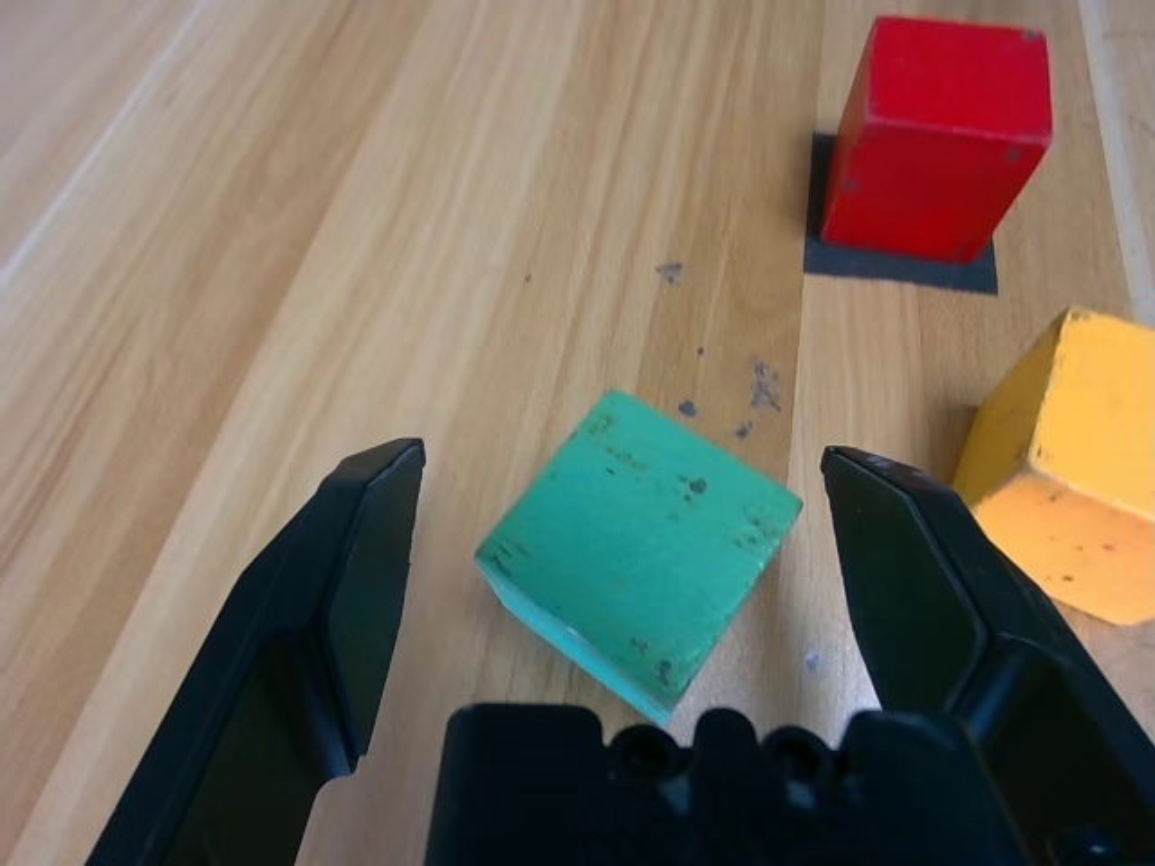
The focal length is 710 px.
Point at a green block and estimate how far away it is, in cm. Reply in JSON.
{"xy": [639, 543], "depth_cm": 11.7}
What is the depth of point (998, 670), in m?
0.077
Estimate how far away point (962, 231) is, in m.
0.181
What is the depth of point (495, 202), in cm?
21.2
